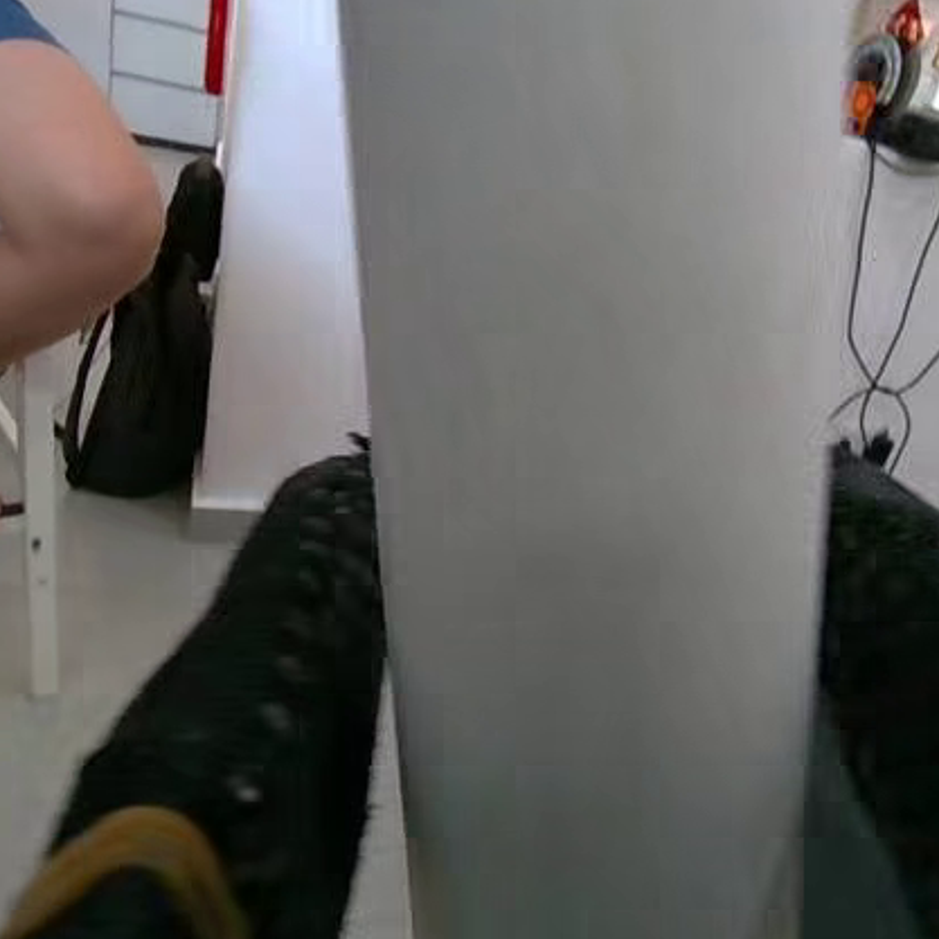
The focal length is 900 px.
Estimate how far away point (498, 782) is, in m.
0.067
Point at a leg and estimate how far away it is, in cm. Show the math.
Pixel: (595, 419)
Edges: (374, 441), (820, 441)
Apparent size = 820 - 374 = 446 px
Physical size ≈ 3.2 cm
Depth = focal length × physical size / apparent size = 900 × 3.2 / 446 = 6.5 cm
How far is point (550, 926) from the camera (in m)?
0.069
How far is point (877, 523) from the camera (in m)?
0.077
